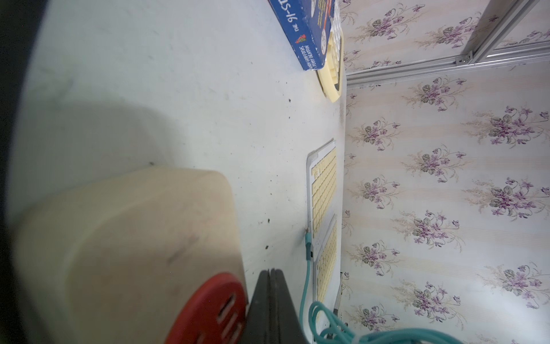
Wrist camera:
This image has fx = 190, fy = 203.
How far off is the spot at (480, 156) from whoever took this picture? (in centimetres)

62

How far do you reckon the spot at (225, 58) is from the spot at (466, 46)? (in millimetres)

857

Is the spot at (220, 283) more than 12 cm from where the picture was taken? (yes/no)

no

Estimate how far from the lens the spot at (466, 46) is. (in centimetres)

60

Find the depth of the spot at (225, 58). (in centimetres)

11

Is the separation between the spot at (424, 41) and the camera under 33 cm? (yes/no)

no

